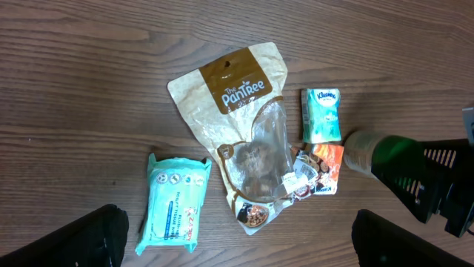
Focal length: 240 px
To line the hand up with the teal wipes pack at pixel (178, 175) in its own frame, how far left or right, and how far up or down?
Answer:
left: 0.072m, then down: 0.102m
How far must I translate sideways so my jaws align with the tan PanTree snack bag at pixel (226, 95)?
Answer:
left: 0.014m
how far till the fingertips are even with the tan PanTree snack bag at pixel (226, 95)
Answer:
0.206m
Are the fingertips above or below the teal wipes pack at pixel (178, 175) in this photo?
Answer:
below
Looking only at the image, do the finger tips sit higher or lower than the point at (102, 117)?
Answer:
lower
